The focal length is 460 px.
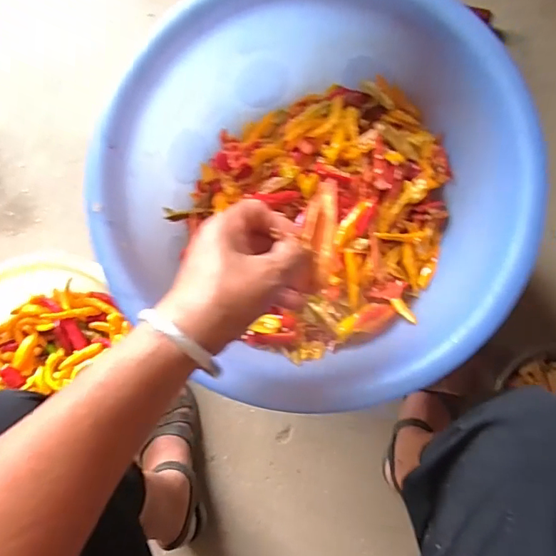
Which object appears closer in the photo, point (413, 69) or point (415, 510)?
point (415, 510)

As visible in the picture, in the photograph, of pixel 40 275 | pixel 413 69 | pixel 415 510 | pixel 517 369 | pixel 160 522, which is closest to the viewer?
pixel 415 510

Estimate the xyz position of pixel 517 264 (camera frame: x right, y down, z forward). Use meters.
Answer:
(0.187, -0.010, 0.351)

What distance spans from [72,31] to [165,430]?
2.648 ft

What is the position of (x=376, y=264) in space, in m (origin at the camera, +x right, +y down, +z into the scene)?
(0.096, -0.014, 0.445)

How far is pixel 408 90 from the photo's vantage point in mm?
450

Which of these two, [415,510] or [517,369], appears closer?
[415,510]

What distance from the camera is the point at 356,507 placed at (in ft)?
2.299

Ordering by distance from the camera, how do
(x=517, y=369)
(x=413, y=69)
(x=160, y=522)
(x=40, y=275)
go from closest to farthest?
(x=413, y=69) → (x=160, y=522) → (x=517, y=369) → (x=40, y=275)

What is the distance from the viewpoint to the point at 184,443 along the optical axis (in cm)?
68.5

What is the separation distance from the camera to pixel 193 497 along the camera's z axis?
66.6 centimetres

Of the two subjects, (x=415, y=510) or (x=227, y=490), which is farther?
(x=227, y=490)

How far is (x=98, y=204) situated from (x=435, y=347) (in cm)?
29.5

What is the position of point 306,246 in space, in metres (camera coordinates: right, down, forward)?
(0.022, -0.024, 0.345)

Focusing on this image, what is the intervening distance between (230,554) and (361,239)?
56.1cm

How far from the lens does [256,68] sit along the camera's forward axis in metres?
0.469

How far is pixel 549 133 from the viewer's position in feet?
2.581

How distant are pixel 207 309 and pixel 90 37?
91.9cm

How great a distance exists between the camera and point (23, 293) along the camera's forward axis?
0.781m

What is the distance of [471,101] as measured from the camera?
39.2 cm

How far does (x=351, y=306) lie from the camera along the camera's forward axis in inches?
17.53

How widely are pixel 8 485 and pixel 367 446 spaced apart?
1.862 feet

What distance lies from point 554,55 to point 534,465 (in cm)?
83.1
